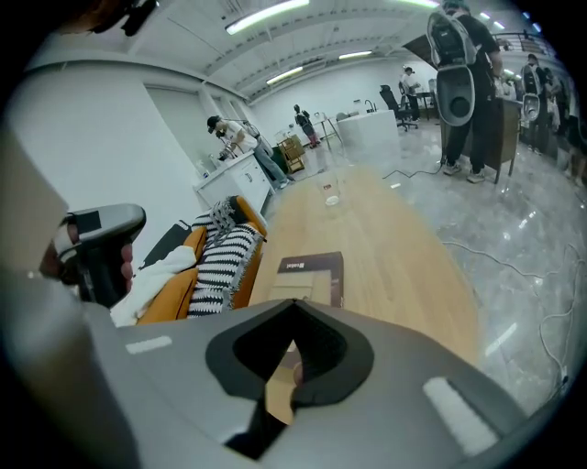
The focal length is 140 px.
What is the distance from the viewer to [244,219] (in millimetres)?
938

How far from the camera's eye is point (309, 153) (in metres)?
3.49

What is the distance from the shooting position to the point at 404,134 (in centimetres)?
198.4

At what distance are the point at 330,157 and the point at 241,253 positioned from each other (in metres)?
2.59

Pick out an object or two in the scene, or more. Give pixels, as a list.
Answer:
- book [310,274]
- small glass [331,192]

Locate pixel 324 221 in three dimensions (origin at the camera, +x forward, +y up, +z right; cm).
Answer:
(44.5, 4.5, 9.1)

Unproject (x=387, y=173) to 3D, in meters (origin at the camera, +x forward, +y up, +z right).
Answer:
(1.279, 0.667, 0.989)

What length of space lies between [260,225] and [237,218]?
0.18 metres

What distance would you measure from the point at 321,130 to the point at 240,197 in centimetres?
407.2

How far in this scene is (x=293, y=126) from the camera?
389.7 cm

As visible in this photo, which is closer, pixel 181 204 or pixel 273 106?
pixel 181 204

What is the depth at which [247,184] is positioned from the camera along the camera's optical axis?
4.795 ft

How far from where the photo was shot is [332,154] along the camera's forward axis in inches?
101.46

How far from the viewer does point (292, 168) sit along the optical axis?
2.66 meters

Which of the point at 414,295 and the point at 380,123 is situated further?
the point at 380,123

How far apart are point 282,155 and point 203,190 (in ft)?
5.94

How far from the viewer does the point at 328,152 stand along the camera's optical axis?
109.47 inches

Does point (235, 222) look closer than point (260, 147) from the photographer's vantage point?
Yes
